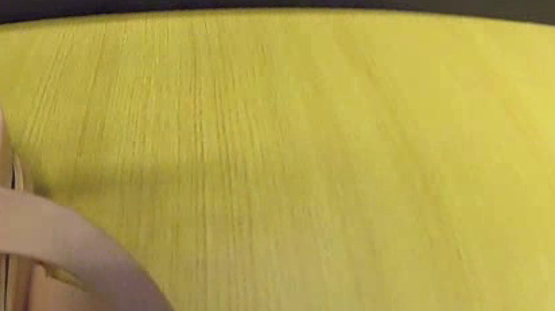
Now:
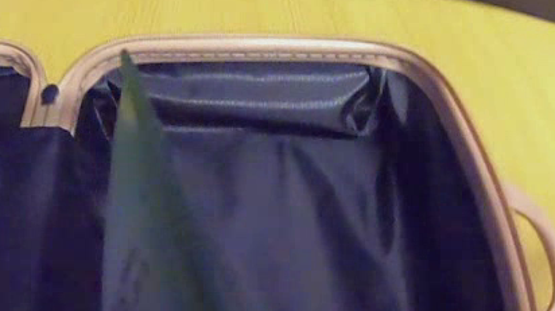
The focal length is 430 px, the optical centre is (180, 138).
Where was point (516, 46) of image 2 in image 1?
[360, 53]
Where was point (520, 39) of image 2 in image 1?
[372, 42]
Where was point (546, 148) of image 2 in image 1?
[381, 194]
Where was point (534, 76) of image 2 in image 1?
[383, 88]
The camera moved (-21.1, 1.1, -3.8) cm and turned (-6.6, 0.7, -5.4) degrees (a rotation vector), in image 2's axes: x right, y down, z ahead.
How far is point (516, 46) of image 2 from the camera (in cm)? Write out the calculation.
Match in image 1: (360, 53)
Lens distortion: too large to triangulate
Depth ≈ 35.0 cm
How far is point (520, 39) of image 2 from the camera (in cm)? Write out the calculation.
Match in image 1: (372, 42)
Lens distortion: too large to triangulate
Depth ≈ 35.7 cm
